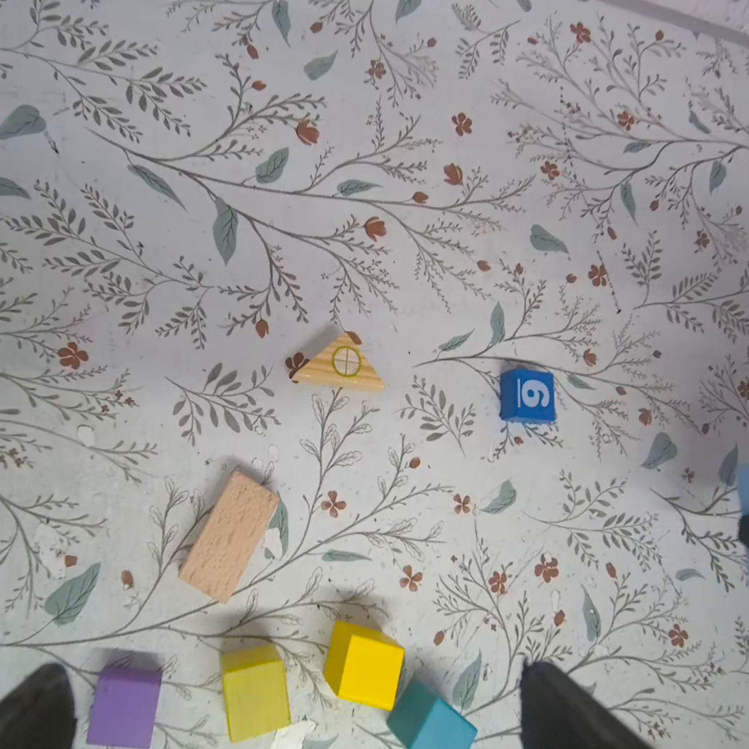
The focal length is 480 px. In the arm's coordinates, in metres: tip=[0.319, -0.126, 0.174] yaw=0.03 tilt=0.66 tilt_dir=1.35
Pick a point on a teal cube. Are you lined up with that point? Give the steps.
Teal cube: at (433, 730)
Where the gripper would land, going straight down: (240, 577)
Gap right in the image: about 0.100 m
Gap up in the image: about -0.073 m
Image right, in the arm's axes = (cos(yaw), sin(yaw)) = (cos(0.03), sin(0.03)) = (1.000, 0.030)
Image up, in the arm's axes = (-sin(yaw), cos(yaw)) = (-0.030, 1.000)
Move = gap right * image right + gap up * image up = 0.100 * (1.000, 0.030) + (-0.073) * (-0.030, 1.000) = (0.102, -0.070) m
Target = tip + move = (0.319, -0.126) + (0.102, -0.070) = (0.421, -0.196) m
Length of the move = sqrt(0.102^2 + (-0.070)^2) = 0.124 m
Lined up (within 0.02 m)? 0.124 >= 0.02, so no
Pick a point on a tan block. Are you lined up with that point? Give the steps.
Tan block: at (229, 536)
Where the gripper would land, going straight down: (240, 577)
Gap right in the image: about -0.006 m
Gap up in the image: about 0.020 m
Image right, in the arm's axes = (cos(yaw), sin(yaw)) = (cos(0.03), sin(0.03)) = (1.000, 0.030)
Image up, in the arm's axes = (-sin(yaw), cos(yaw)) = (-0.030, 1.000)
Move = gap right * image right + gap up * image up = -0.006 * (1.000, 0.030) + 0.020 * (-0.030, 1.000) = (-0.007, 0.020) m
Target = tip + move = (0.319, -0.126) + (-0.007, 0.020) = (0.312, -0.106) m
Length of the move = sqrt((-0.007)^2 + 0.020^2) = 0.021 m
Lined up (within 0.02 m)? 0.021 >= 0.02, so no
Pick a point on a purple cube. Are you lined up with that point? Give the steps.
Purple cube: at (126, 701)
Where the gripper would land, going straight down: (240, 577)
Gap right in the image: about -0.055 m
Gap up in the image: about -0.052 m
Image right, in the arm's axes = (cos(yaw), sin(yaw)) = (cos(0.03), sin(0.03)) = (1.000, 0.030)
Image up, in the arm's axes = (-sin(yaw), cos(yaw)) = (-0.030, 1.000)
Move = gap right * image right + gap up * image up = -0.055 * (1.000, 0.030) + (-0.052) * (-0.030, 1.000) = (-0.053, -0.054) m
Target = tip + move = (0.319, -0.126) + (-0.053, -0.054) = (0.266, -0.180) m
Length of the move = sqrt((-0.053)^2 + (-0.054)^2) = 0.076 m
Lined up (within 0.02 m)? 0.076 >= 0.02, so no
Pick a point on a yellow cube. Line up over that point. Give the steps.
Yellow cube: at (365, 674)
Where the gripper would land, going straight down: (240, 577)
Gap right in the image: about 0.063 m
Gap up in the image: about -0.045 m
Image right, in the arm's axes = (cos(yaw), sin(yaw)) = (cos(0.03), sin(0.03)) = (1.000, 0.030)
Image up, in the arm's axes = (-sin(yaw), cos(yaw)) = (-0.030, 1.000)
Move = gap right * image right + gap up * image up = 0.063 * (1.000, 0.030) + (-0.045) * (-0.030, 1.000) = (0.064, -0.043) m
Target = tip + move = (0.319, -0.126) + (0.064, -0.043) = (0.383, -0.169) m
Length of the move = sqrt(0.064^2 + (-0.043)^2) = 0.077 m
Lined up already (within 0.02 m)? 0.077 >= 0.02, so no
